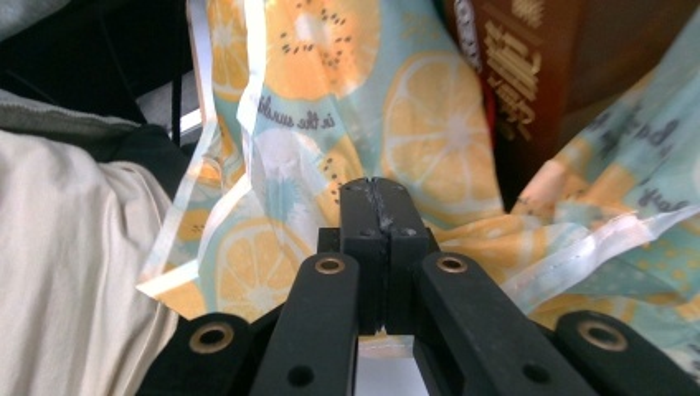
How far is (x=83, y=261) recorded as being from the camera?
21.8 cm

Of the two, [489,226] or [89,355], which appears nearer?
[489,226]

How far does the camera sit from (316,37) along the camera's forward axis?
13.1 centimetres

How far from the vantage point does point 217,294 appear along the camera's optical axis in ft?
0.446

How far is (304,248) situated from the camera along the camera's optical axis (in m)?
0.123

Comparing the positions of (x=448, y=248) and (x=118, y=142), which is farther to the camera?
(x=118, y=142)

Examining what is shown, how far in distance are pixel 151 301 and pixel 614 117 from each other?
0.252m

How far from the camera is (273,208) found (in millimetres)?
125

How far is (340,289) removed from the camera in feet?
0.218

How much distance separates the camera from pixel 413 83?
128 millimetres

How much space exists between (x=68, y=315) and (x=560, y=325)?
0.245m

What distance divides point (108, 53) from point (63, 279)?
0.294 meters

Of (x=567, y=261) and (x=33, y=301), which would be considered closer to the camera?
(x=567, y=261)

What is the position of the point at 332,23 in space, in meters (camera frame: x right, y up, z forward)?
(-0.006, 0.063, 0.130)

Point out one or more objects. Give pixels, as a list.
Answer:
- brown box (545, 66)

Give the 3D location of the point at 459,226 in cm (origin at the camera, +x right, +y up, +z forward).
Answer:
(3.1, -0.8, 10.0)

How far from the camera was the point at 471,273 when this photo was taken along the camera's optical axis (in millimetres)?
71

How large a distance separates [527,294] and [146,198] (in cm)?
27.5
